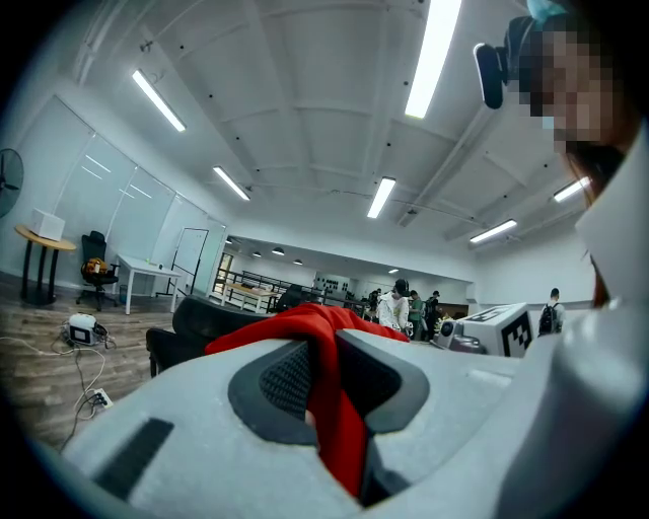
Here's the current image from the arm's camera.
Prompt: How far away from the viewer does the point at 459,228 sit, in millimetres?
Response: 3472 millimetres.

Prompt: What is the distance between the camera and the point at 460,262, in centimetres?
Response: I'd estimate 389.7 centimetres.

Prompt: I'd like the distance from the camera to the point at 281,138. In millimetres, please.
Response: About 2552 millimetres.

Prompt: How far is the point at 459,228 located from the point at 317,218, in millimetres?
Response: 4180 millimetres or so.

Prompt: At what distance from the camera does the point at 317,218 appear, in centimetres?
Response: I'd say 453.5 centimetres.

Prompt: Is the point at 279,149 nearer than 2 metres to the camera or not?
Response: No.

